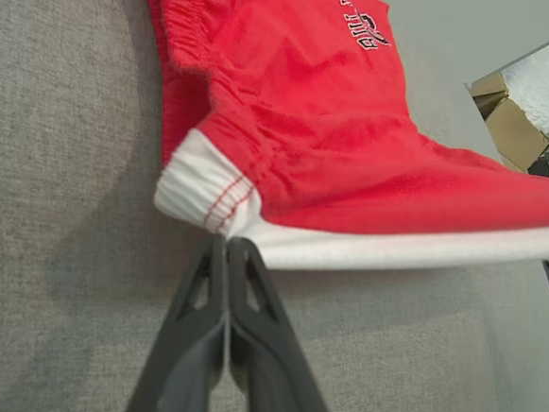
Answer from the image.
What's the z-distance of the point at [140, 139] from the camera? Report lengths in mm. No need to be exact. Number only. -> 169
What's the distance to the point at [421, 314] from the camera position? Report lengths in mm. No need to be exact. Number only. -> 287
What's the front-to-back distance from the point at [40, 77] to the point at [457, 4], relative to the camera? Report lengths in mm. No need to be exact. Number only. -> 731
Tell me the distance from the viewpoint to the point at [317, 318]. Report lengths in mm. No need to be exact. Number only. -> 210
From where this photo was taken, how far away is the point at [243, 166]? Report lengths in mm. No need to be exact. Number only. -> 152
